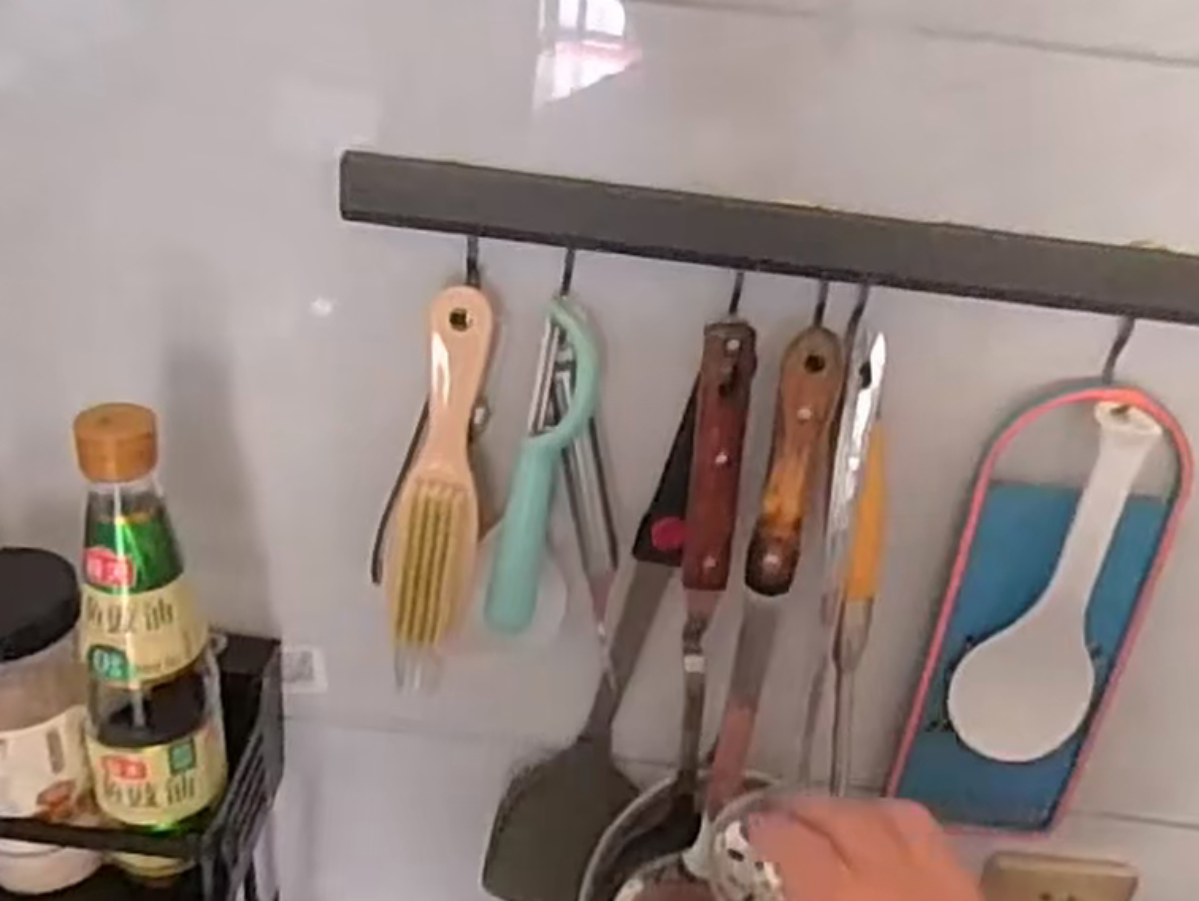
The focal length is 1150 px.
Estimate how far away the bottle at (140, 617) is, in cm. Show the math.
Opposite edges: (128, 404), (163, 831)
Real size across the line of sight ≈ 19.8 cm
Size in pixels = √((163 - 128)² + (831 - 404)²) = 428 px
Depth = focal length × real size / size in pixels = 1150 × 19.8 / 428 = 53.2 cm
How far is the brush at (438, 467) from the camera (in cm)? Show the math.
Opposite edges: (468, 284), (414, 650)
Real size across the line of sight ≈ 17.0 cm
Size in pixels = √((468 - 414)² + (650 - 284)²) = 370 px
Depth = focal length × real size / size in pixels = 1150 × 17.0 / 370 = 52.8 cm
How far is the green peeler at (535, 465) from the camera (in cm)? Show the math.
Opposite edges: (582, 312), (510, 633)
Real size across the line of sight ≈ 15.1 cm
Size in pixels = √((582 - 510)² + (633 - 312)²) = 329 px
Depth = focal length × real size / size in pixels = 1150 × 15.1 / 329 = 52.8 cm
